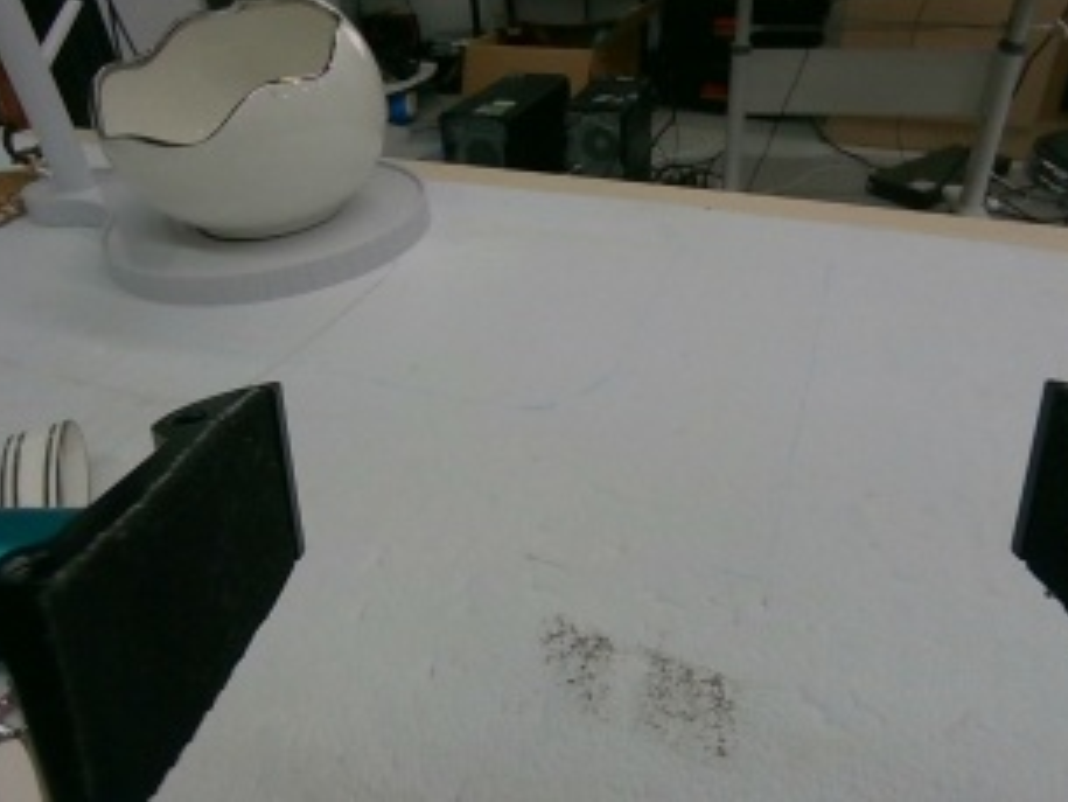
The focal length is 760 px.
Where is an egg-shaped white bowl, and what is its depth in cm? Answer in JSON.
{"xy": [243, 117], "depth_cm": 32.1}
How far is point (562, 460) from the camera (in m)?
0.251
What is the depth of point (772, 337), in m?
0.309
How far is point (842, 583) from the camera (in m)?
0.205
